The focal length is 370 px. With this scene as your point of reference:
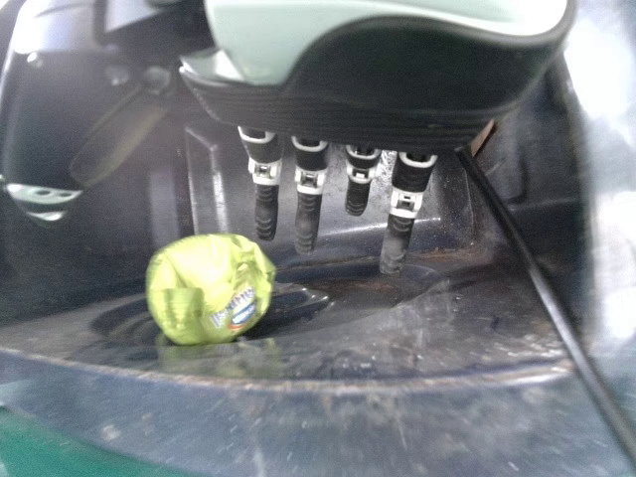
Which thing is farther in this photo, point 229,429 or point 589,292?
point 229,429

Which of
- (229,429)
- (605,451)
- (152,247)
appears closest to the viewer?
(605,451)

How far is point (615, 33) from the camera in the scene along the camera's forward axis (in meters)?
0.062

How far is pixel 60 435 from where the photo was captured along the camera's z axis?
116mm

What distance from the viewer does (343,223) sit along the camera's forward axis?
369mm

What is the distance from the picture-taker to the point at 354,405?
0.082 m

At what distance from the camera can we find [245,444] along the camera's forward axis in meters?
0.090

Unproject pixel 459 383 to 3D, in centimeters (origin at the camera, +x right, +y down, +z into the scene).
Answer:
(2.5, 3.3, 7.6)

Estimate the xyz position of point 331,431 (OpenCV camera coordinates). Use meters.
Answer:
(-0.004, 0.049, 0.084)

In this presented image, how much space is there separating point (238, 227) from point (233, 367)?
0.317 meters

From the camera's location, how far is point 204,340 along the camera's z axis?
137mm

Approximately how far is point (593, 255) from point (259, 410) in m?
0.088

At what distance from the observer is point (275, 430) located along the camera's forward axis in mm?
88

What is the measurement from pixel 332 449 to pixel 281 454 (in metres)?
0.015

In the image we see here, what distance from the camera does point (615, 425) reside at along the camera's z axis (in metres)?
0.066

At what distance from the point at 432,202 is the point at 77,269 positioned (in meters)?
0.315

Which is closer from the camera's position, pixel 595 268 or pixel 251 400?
pixel 595 268

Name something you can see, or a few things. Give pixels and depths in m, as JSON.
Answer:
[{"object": "cavity floor", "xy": [427, 339], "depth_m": 0.107}]
